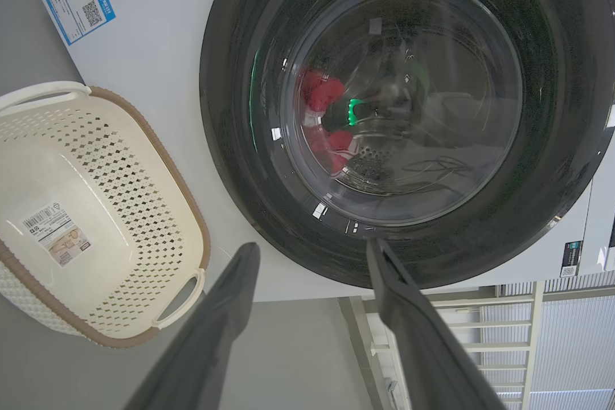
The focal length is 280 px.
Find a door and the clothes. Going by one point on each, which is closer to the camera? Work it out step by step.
Door: pixel (556, 171), depth ≈ 30.3 cm
Clothes: pixel (325, 94), depth ≈ 43.8 cm
Comparison: 30.3 < 43.8
Closer to the camera: door
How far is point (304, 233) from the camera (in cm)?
39.9
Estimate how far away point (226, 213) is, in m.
0.469
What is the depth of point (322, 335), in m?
1.168
